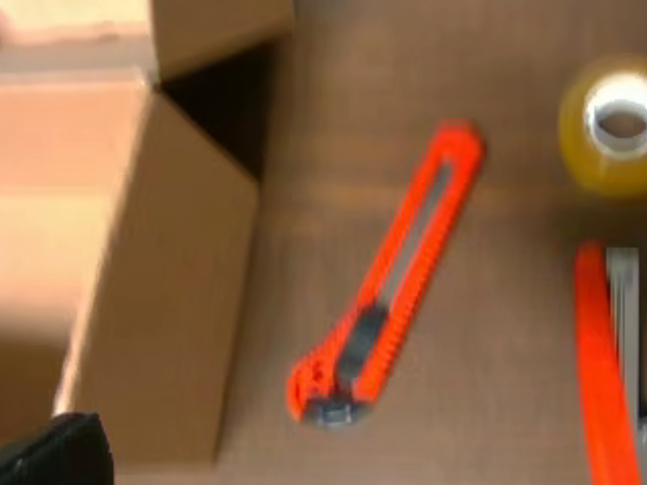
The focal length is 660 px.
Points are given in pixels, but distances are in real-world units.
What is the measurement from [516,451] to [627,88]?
0.161 metres

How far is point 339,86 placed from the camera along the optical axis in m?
0.338

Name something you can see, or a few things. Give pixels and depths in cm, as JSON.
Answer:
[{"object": "yellow tape roll", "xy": [625, 122], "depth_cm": 27.8}, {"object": "orange box cutter", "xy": [392, 274], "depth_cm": 29.4}]

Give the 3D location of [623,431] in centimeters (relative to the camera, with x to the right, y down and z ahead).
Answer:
(11.0, 7.0, 23.0)

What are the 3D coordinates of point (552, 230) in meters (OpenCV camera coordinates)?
(0.100, -0.005, 0.278)

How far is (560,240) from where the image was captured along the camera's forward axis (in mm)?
275

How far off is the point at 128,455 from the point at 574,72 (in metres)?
0.248

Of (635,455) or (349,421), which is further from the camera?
(349,421)

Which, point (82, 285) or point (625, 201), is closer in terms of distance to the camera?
point (625, 201)

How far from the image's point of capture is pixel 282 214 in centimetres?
32.5

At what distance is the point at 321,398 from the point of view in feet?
0.941

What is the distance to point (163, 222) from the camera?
0.260 metres

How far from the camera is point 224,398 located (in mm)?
307

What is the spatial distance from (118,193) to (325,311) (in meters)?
0.108

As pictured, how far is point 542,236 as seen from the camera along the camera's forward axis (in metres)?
0.278

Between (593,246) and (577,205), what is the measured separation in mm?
29

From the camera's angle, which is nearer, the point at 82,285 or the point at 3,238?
the point at 82,285

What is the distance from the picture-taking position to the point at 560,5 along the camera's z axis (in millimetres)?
310
